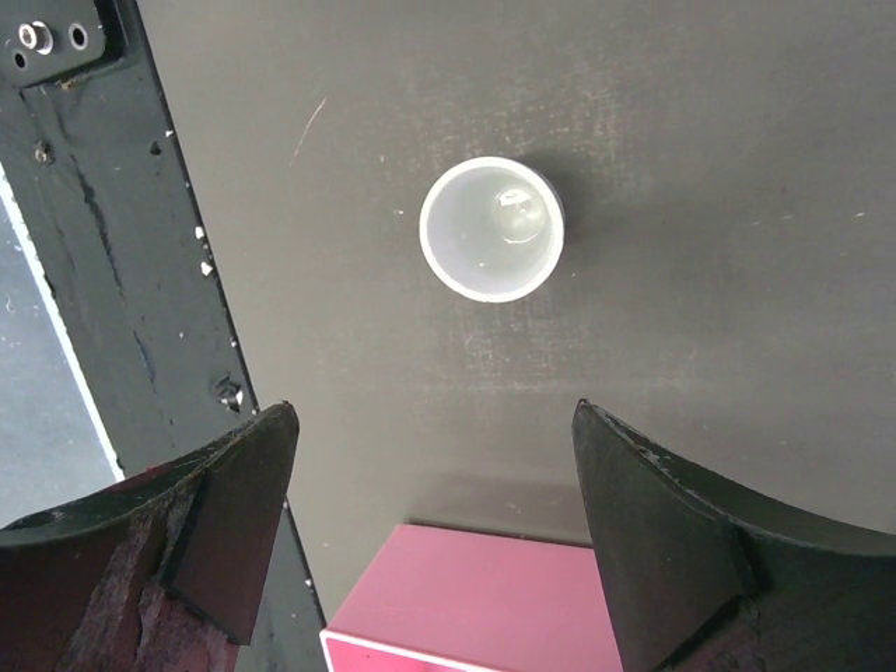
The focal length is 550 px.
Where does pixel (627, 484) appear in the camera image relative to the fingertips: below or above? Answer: below
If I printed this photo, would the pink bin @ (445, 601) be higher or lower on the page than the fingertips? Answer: lower
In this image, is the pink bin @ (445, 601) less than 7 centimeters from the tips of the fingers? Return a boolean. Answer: false
